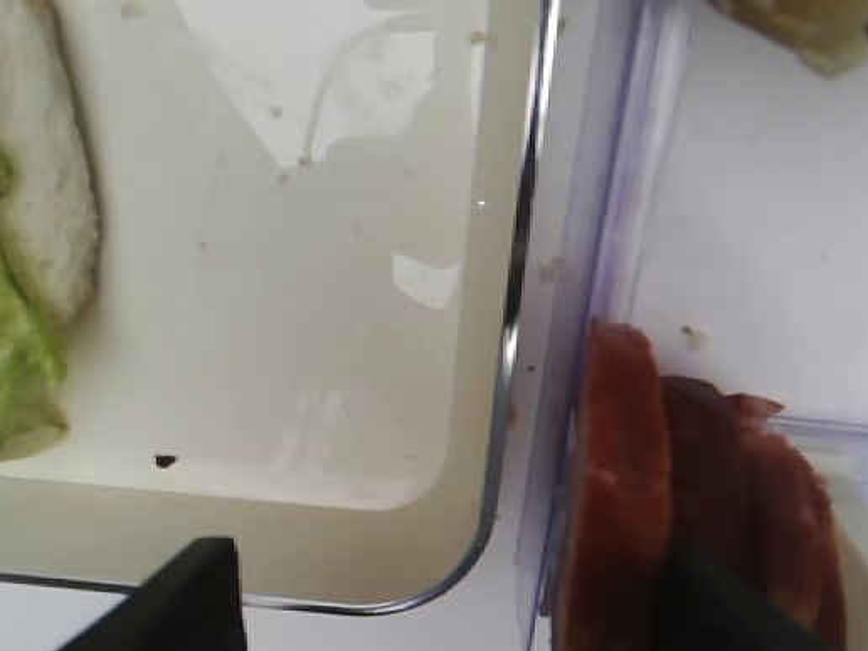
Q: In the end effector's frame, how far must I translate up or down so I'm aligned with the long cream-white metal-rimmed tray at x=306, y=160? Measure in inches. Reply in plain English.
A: In the gripper's own frame, the vertical correction needed to align with the long cream-white metal-rimmed tray at x=306, y=160 is 2.2 in up.
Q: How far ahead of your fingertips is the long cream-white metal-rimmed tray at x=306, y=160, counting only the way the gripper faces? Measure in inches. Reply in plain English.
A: The remaining forward travel before the fingers are even with the long cream-white metal-rimmed tray is 2.7 in.
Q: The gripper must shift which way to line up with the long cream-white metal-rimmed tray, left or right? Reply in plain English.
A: Relative to my fingers, the long cream-white metal-rimmed tray is on my left.
